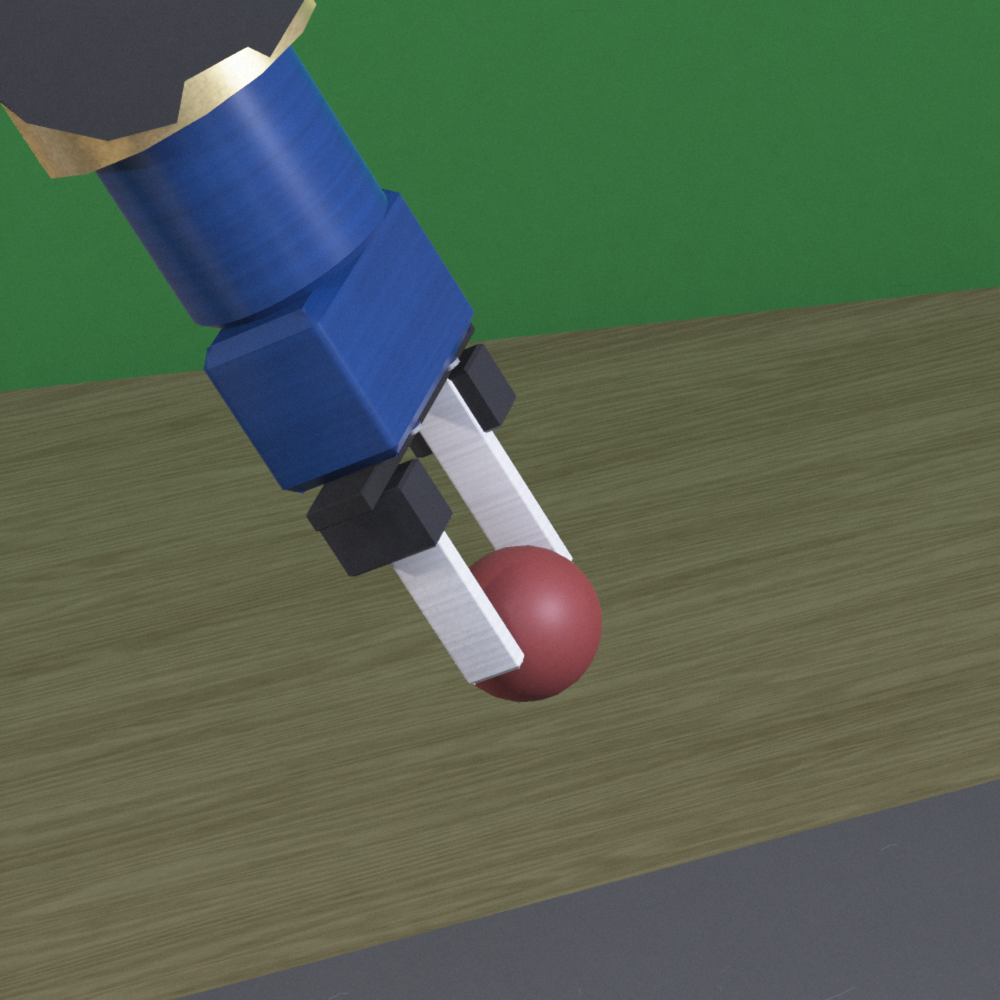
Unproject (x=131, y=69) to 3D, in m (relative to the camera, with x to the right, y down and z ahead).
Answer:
(-0.091, -0.107, 1.153)

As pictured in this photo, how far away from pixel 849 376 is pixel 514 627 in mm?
2637

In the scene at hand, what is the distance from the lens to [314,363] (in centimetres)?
119.6

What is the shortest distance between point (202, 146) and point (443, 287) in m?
0.097

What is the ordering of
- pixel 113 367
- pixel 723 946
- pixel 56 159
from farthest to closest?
pixel 113 367 → pixel 723 946 → pixel 56 159

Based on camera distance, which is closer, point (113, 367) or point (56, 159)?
point (56, 159)

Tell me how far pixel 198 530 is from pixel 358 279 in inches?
96.18

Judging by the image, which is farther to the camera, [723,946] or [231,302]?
[723,946]

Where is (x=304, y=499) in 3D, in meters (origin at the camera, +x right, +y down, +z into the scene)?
(-0.155, 0.000, 3.688)

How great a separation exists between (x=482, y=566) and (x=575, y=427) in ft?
8.312

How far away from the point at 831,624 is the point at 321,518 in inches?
91.50

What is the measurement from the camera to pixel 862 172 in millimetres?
3926

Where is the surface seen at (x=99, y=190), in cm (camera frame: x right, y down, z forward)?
(-32.6, -25.2, 378.6)

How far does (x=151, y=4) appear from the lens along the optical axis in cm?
114.8

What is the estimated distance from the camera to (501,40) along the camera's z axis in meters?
3.797

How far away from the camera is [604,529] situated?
3.642 m

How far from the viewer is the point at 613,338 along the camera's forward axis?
392.8 centimetres

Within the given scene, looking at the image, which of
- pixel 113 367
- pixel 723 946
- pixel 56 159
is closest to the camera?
pixel 56 159

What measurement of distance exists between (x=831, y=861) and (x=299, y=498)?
203.7 cm

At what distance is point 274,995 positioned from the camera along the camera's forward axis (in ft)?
5.271

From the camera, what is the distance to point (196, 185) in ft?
3.887

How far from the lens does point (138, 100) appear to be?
45.59 inches
